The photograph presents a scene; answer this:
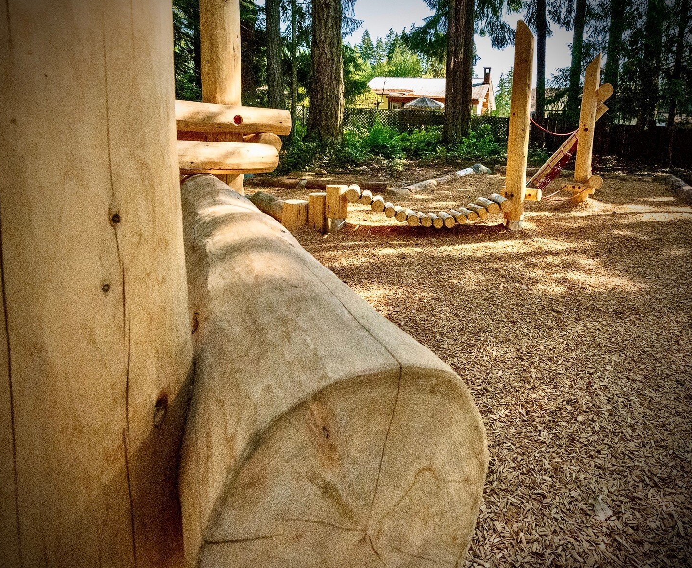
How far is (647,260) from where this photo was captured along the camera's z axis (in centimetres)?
505

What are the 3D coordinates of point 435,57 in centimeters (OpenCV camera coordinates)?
(363, -916, 1872)

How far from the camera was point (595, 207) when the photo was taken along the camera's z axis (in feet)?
25.8

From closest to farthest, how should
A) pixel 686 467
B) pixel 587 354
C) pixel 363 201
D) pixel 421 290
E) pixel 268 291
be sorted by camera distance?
pixel 268 291
pixel 686 467
pixel 587 354
pixel 421 290
pixel 363 201

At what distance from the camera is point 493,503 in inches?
74.4

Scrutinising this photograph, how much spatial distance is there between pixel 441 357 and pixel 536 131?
15.6m

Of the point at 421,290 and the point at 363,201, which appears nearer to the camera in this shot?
the point at 421,290

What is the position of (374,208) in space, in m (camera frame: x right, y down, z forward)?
(0.37, -0.97, 5.95)

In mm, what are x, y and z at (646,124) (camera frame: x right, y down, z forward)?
(8691, -4627, 13391)

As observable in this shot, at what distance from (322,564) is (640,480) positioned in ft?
5.58

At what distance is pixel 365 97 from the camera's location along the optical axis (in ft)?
132

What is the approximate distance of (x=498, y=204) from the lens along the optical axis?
6.04m

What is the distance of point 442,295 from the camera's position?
4047mm

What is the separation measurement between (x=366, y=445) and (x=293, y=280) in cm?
59

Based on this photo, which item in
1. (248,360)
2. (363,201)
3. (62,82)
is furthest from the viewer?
(363,201)

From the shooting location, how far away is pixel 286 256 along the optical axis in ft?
5.41

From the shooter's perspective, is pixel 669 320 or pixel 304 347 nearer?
pixel 304 347

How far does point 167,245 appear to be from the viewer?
1.06 meters

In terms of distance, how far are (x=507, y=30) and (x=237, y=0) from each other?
60.1 feet

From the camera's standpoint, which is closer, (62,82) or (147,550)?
(62,82)

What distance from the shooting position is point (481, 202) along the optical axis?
6.14 meters

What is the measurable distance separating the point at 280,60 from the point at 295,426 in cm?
1366

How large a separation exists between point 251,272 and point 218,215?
947 millimetres
